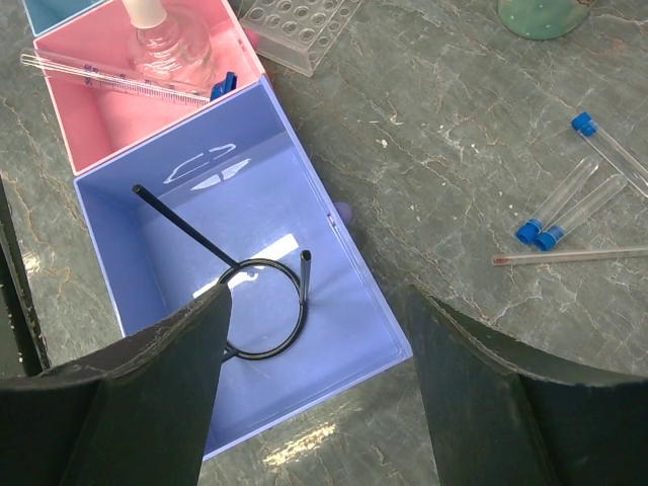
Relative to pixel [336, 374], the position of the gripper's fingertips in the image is higher.
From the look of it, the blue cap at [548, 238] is 29.4 cm from the camera.
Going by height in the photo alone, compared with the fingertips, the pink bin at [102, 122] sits higher.
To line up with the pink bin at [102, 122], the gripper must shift left.
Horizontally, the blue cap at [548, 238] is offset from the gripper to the right.
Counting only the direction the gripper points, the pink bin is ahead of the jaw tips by 26.3 cm.
